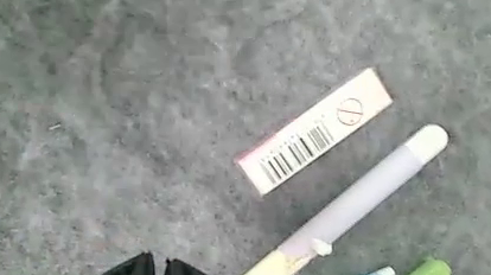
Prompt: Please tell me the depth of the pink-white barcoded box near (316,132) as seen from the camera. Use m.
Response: Roughly 0.195 meters.

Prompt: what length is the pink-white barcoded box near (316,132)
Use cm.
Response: around 5.9 centimeters

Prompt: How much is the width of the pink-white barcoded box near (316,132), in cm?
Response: That'd be about 1.7 centimeters.

